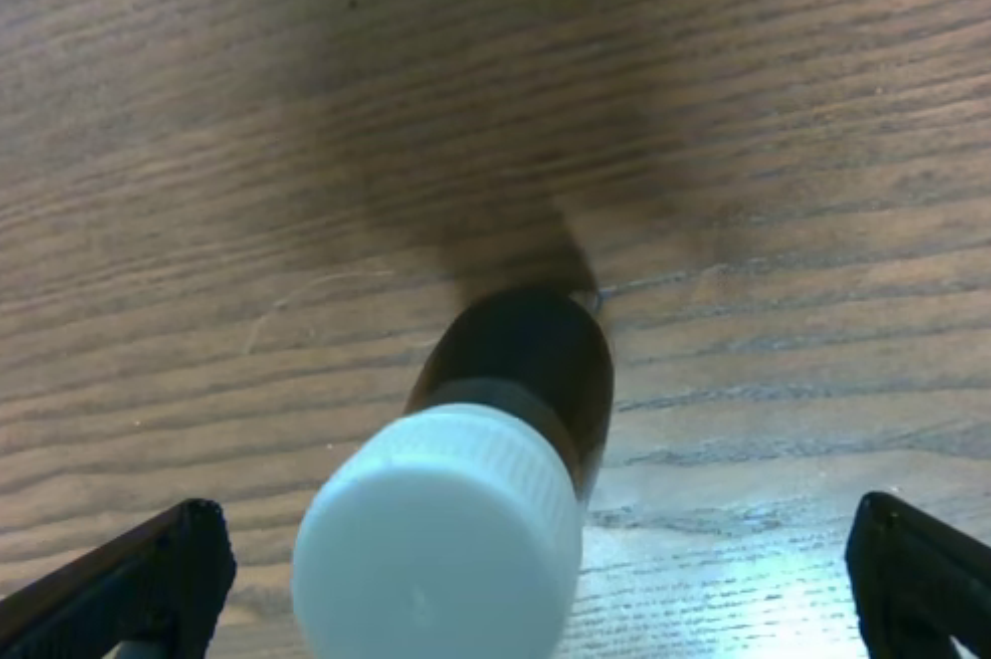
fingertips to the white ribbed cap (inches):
1.3
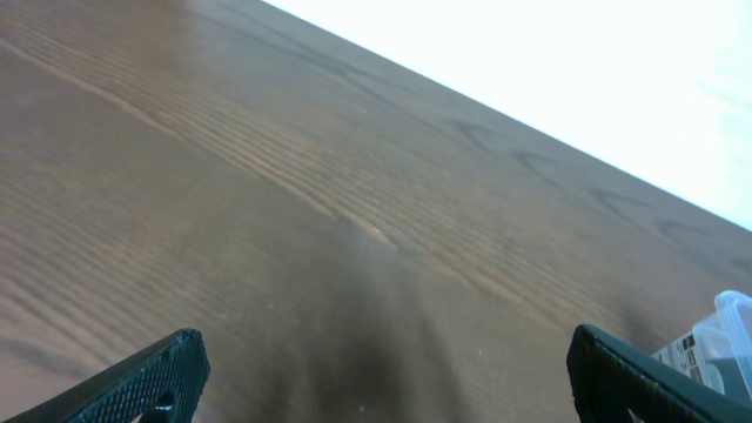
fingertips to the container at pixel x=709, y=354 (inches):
10.5
